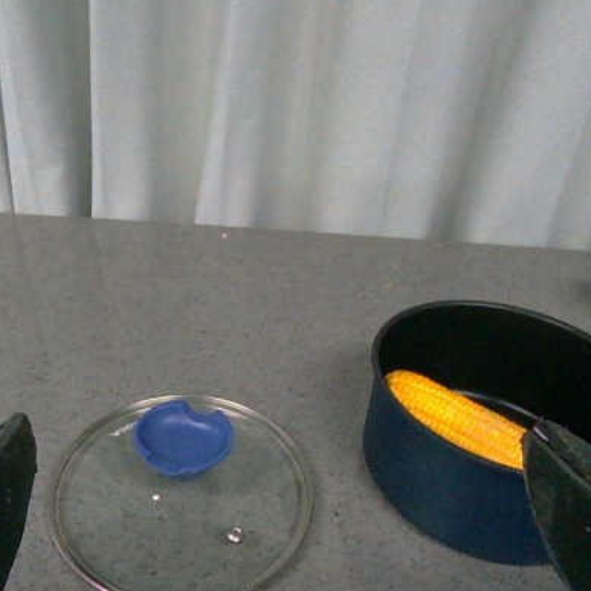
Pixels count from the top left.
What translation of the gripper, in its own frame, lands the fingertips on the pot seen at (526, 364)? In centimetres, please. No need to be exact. right 22 cm, down 19 cm, forward 29 cm
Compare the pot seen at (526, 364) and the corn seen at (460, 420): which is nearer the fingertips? the corn
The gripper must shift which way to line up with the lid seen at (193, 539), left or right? left
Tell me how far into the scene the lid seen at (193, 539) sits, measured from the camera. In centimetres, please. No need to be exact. about 37 cm
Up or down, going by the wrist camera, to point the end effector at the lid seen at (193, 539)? down
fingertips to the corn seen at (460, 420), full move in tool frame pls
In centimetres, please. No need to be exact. right 15 cm, down 18 cm, forward 22 cm
